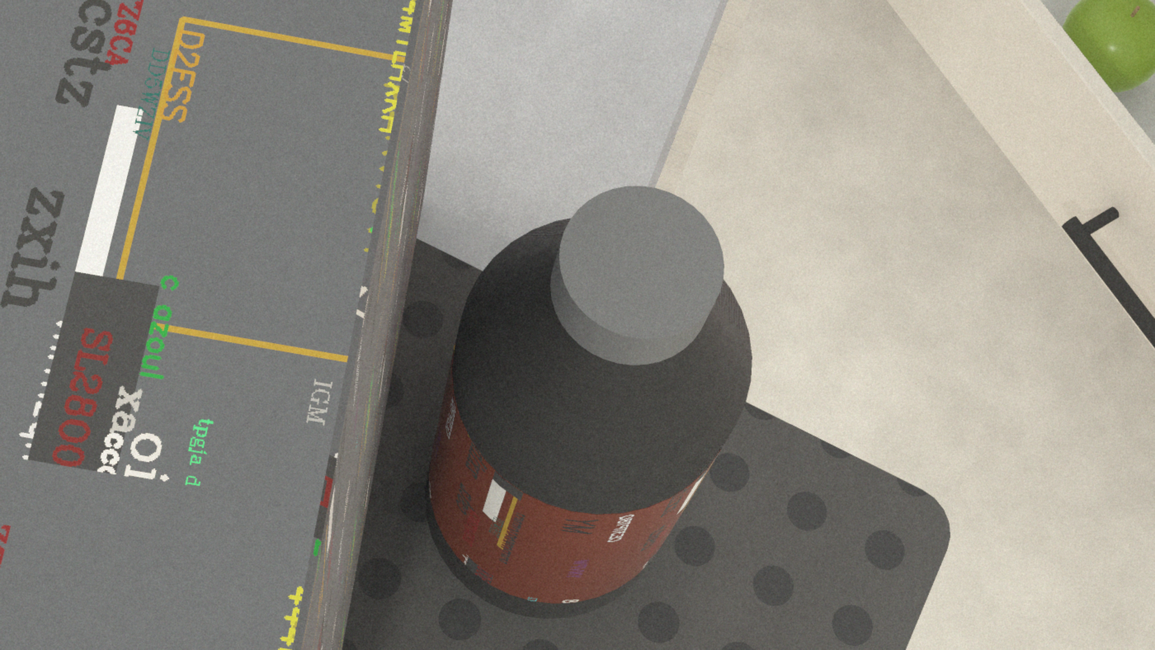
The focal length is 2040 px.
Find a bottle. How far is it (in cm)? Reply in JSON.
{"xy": [585, 402], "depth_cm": 38.2}
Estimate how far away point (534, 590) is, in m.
0.464
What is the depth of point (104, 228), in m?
0.211
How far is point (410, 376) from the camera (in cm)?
50.5
